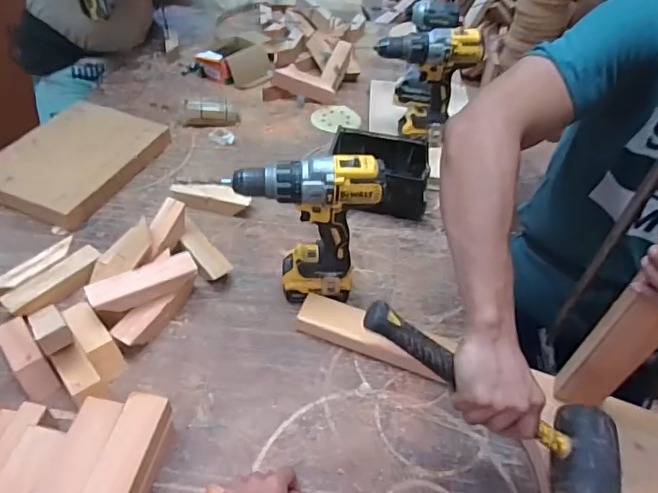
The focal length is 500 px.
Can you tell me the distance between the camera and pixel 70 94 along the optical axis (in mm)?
1375

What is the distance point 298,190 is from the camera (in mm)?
668

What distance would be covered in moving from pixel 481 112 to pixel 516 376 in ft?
0.985

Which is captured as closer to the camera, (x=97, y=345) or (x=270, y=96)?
(x=97, y=345)

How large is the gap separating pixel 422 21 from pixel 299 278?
0.682 metres

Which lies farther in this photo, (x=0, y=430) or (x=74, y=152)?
(x=74, y=152)

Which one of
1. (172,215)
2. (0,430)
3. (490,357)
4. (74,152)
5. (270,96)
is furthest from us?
(270,96)

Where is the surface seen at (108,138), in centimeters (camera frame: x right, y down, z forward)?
(-46.6, -22.7, 101.8)

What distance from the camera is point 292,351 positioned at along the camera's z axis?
74.3cm

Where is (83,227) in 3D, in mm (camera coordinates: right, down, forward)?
(-461, -36, 902)

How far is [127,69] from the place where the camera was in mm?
1312

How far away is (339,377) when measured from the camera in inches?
28.69

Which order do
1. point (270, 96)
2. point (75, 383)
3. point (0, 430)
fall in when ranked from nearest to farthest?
point (0, 430) → point (75, 383) → point (270, 96)

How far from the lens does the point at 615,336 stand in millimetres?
594

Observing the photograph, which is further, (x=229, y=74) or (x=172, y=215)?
(x=229, y=74)

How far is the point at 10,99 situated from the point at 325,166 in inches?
74.47

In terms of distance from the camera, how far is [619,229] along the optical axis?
2.129 ft

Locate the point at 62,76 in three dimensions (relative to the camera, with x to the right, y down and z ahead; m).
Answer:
(-0.747, -0.478, 1.347)

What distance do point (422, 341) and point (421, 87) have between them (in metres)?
0.818

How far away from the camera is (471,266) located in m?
0.555

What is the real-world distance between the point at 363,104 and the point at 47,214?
0.775m

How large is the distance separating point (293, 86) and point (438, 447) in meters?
0.899

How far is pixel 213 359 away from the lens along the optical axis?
0.725m
